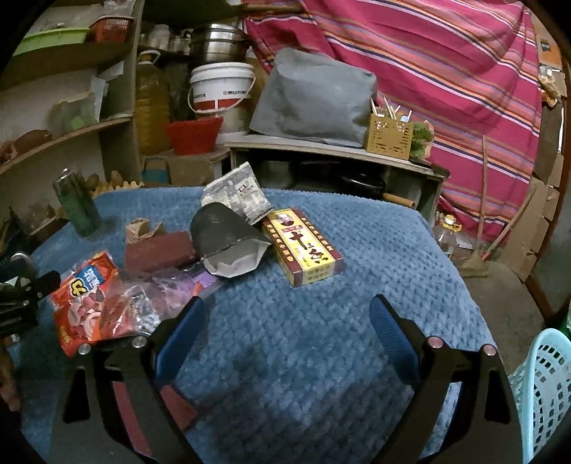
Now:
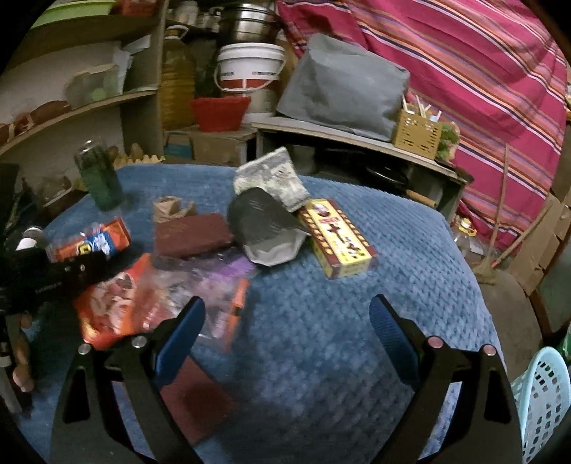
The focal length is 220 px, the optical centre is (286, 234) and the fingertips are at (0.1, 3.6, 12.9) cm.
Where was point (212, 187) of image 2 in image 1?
[183, 208]
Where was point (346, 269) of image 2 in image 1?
[309, 275]
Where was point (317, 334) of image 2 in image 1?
[279, 342]
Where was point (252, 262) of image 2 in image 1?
[212, 274]
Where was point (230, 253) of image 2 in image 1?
[195, 268]
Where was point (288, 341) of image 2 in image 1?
[250, 350]
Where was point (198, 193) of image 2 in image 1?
[170, 214]
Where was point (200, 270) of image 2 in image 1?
[167, 285]
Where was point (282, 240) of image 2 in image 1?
[244, 252]
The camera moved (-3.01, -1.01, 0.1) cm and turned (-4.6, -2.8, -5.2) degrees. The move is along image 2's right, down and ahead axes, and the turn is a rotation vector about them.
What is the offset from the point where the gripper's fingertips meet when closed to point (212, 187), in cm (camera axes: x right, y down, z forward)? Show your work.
Same point in image 1: (183, 208)
Lens distortion: too large to triangulate
Depth by eye ≈ 33.9 cm
Right of the camera ≈ -11.9 cm
Down from the camera ≈ -7.6 cm
Offset = (right, down, depth) - fingertips = (-11.9, -7.6, 33.9) - (0.1, 3.6, 12.9) = (-12.0, -11.2, 21.0) cm
Would closing now pinch that exact spot? no
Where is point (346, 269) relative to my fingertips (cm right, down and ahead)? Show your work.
Same point in image 1: (309, 275)
Lens distortion: too large to triangulate
Depth by eye ≈ 21.9 cm
Right of the camera ≈ 6.2 cm
Down from the camera ≈ 3.6 cm
Offset = (right, down, depth) - fingertips = (6.2, 3.6, 21.9) - (0.1, 3.6, 12.9) = (6.1, 0.0, 9.0) cm
Would closing now pinch that exact spot? no
